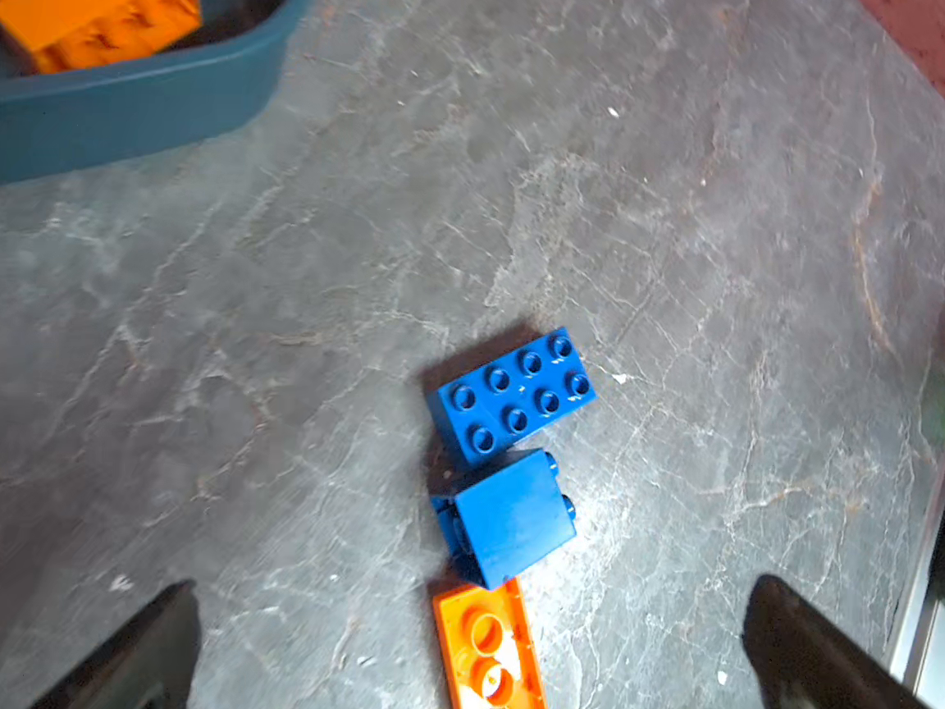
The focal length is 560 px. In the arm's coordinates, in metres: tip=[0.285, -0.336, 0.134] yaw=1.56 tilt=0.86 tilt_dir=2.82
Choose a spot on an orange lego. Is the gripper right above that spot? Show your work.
Orange lego: at (481, 621)
Going straight down, the gripper lands at: (356, 558)
Gap right in the image ~ 0.046 m
Gap up in the image ~ -0.022 m
Image right, in the arm's axes = (cos(yaw), sin(yaw)) = (cos(1.56), sin(1.56)) = (0.011, 1.000)
Image up, in the arm's axes = (-sin(yaw), cos(yaw)) = (-1.000, 0.011)
Move = gap right * image right + gap up * image up = 0.046 * (0.011, 1.000) + (-0.022) * (-1.000, 0.011) = (0.023, 0.046) m
Goal = tip + move = (0.285, -0.336) + (0.023, 0.046) = (0.308, -0.290) m
Distance to move = sqrt(0.023**2 + 0.046**2) = 0.051 m
Lined up (within 0.02 m)? 0.051 >= 0.02, so no
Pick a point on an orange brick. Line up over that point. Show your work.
Orange brick: at (110, 9)
Going straight down, the gripper lands at: (356, 558)
Gap right in the image ~ -0.101 m
Gap up in the image ~ 0.169 m
Image right, in the arm's axes = (cos(yaw), sin(yaw)) = (cos(1.56), sin(1.56)) = (0.011, 1.000)
Image up, in the arm's axes = (-sin(yaw), cos(yaw)) = (-1.000, 0.011)
Move = gap right * image right + gap up * image up = -0.101 * (0.011, 1.000) + 0.169 * (-1.000, 0.011) = (-0.170, -0.099) m
Goal = tip + move = (0.285, -0.336) + (-0.170, -0.099) = (0.115, -0.435) m
Distance to move = sqrt((-0.170)**2 + (-0.099)**2) = 0.197 m
Lined up to begin with (within 0.02 m)? 0.197 >= 0.02, so no
